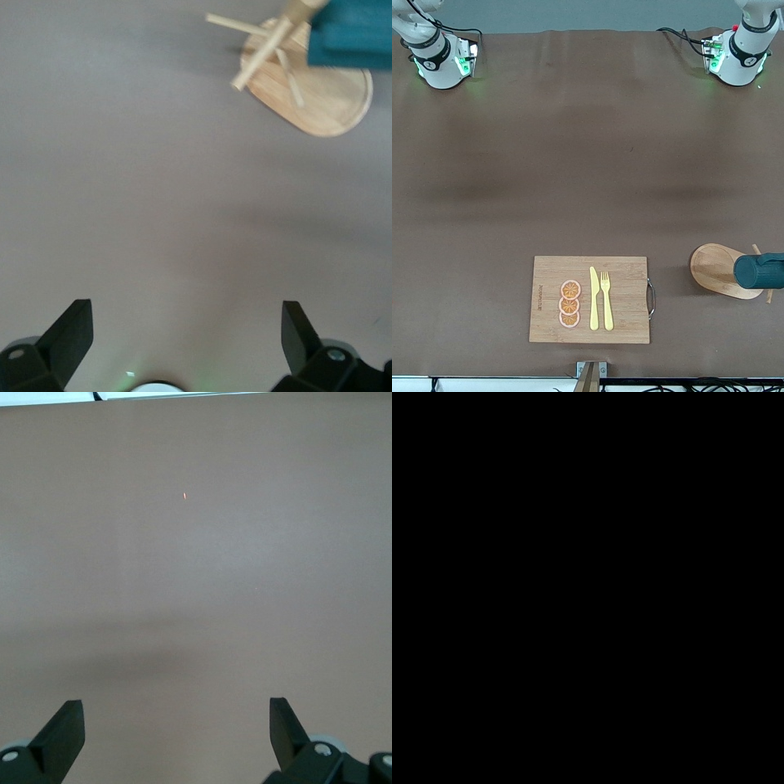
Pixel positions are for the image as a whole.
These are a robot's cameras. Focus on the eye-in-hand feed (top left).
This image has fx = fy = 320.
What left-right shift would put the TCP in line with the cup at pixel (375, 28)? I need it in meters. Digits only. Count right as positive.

0.148

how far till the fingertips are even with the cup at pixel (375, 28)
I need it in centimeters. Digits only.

11.5

